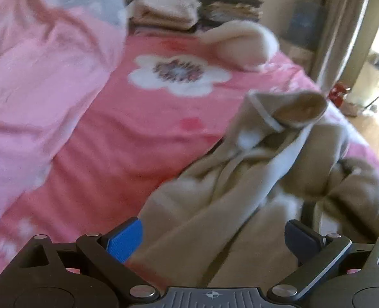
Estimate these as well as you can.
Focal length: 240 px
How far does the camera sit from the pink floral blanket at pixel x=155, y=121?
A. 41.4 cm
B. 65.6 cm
A
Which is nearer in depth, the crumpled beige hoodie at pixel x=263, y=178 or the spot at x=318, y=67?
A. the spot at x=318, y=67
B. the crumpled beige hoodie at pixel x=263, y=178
B
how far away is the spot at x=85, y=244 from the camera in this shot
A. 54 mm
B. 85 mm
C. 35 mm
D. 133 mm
B
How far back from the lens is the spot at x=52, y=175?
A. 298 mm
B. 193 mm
A
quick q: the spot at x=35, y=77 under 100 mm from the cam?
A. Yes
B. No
B
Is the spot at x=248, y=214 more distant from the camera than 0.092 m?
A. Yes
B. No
A
